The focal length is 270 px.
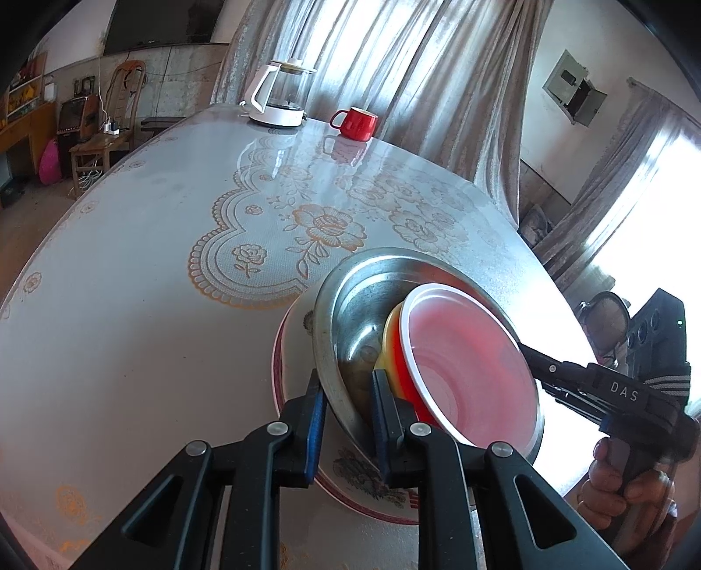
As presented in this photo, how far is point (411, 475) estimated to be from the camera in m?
0.06

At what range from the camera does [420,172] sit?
25.36 inches

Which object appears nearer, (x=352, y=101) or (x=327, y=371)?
(x=327, y=371)

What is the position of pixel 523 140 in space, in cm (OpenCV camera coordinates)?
(156.8, -148.2, 168.0)

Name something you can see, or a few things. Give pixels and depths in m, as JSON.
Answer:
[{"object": "white bowl", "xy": [473, 373], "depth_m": 0.171}, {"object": "steel basin", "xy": [351, 303], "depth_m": 0.157}, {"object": "round table", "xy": [132, 307], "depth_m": 0.155}, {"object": "white kettle", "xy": [281, 101], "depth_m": 0.477}, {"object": "red mug", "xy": [357, 124], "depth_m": 0.594}]

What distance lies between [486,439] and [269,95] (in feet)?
2.23

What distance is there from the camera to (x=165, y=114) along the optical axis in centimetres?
123.8

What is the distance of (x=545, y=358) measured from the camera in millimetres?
146

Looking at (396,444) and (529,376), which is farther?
(529,376)

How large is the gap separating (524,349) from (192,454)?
20.0 centimetres

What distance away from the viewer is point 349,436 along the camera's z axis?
0.09m

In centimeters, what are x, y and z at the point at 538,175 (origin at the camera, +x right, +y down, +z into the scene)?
(187.0, -128.8, 192.8)

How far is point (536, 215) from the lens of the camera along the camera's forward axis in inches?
81.90

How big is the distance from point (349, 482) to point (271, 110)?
2.136 ft

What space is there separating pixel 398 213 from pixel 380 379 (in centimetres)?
35.6

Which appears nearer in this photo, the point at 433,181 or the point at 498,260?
the point at 498,260

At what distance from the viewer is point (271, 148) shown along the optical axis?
41.4cm

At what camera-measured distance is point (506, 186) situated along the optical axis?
65.80 inches
